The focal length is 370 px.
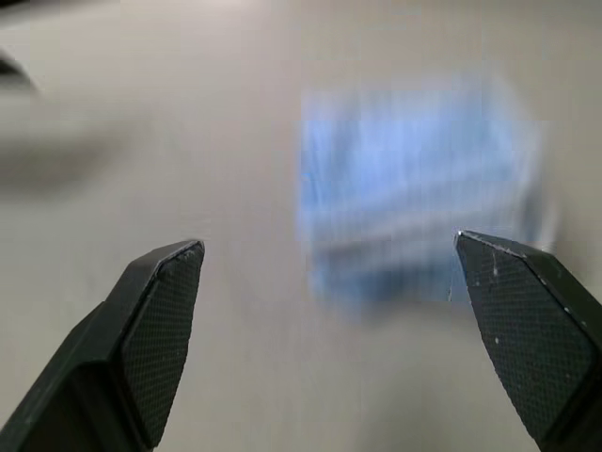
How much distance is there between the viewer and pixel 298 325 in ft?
0.564

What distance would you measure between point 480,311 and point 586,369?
33 millimetres

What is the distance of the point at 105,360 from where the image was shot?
5.6 cm

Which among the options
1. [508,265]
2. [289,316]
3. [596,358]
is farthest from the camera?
[289,316]

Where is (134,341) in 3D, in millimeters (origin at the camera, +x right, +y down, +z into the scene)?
(-27, 19, 62)

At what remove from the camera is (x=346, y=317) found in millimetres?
173

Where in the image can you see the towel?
(413,194)

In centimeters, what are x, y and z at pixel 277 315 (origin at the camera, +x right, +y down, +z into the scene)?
(-0.9, 4.3, 17.5)

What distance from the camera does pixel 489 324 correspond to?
0.284ft

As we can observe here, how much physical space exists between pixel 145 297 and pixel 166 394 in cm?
2.2

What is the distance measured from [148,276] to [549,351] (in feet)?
0.250

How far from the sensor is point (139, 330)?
0.207 ft

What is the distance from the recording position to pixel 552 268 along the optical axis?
2.82 inches

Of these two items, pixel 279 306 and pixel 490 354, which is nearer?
pixel 490 354

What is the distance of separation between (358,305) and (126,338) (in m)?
0.132

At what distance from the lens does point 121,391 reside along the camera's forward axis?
0.193 ft

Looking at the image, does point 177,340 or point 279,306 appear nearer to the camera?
point 177,340

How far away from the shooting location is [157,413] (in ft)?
0.227
